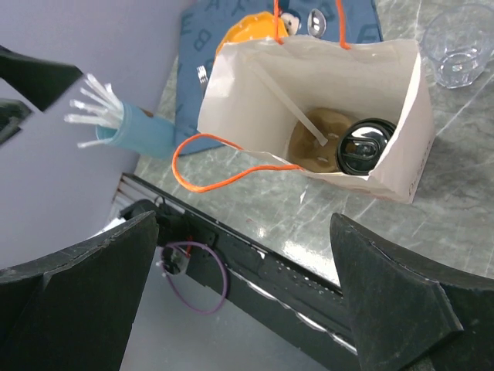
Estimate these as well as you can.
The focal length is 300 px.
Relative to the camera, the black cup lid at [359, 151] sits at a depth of 16 inches.
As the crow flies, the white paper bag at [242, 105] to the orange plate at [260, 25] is 15 inches.
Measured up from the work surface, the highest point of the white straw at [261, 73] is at 9 inches.
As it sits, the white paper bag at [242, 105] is 11 inches tall.
